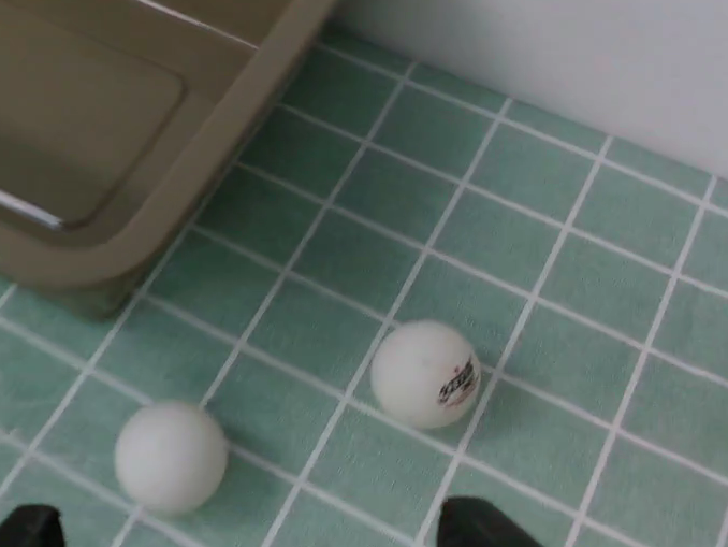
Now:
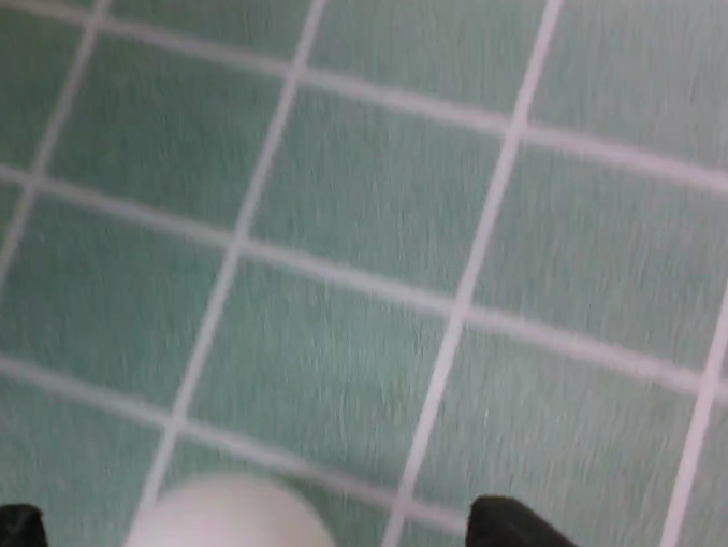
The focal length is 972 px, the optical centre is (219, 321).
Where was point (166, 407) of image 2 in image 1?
[384, 314]
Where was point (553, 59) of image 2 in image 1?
[586, 201]
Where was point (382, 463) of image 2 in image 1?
[490, 355]
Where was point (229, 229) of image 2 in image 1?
[423, 243]
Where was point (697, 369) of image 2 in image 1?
[640, 341]
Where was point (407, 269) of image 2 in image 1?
[509, 275]
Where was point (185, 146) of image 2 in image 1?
[405, 203]
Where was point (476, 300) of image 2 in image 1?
[541, 295]
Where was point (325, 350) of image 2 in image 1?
[466, 303]
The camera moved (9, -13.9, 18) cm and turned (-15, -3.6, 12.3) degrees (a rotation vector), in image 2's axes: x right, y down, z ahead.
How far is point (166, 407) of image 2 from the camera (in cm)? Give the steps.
Match in image 1: (384, 314)
Lens distortion: small
Corrected for the turn = (384, 314) rotated by (15, 3.6, -12.3) degrees = (422, 9)
Parallax in y = 9 - 407 = -398 px
Pixels from centre = 9 - 321 = -312 px
Depth = (focal length × move down - pixels from centre × move ahead) / parallax = (972 × (-13.9) - (-312) × 18) / (-398) = (-13510.8 - (-5616)) / (-398) = -7894.8 / (-398) = 19.8 cm
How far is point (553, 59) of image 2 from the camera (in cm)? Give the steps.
Match in image 1: (586, 201)
Lens distortion: small
Corrected for the turn = (586, 201) rotated by (15, 3.6, -12.3) degrees = (624, -172)
Parallax in y = -172 - 59 = -231 px
Pixels from centre = -172 - 321 = -493 px
Depth = (focal length × move down - pixels from centre × move ahead) / parallax = (972 × (-13.9) - (-493) × 18) / (-231) = (-13510.8 - (-8874)) / (-231) = -4636.8 / (-231) = 20.1 cm
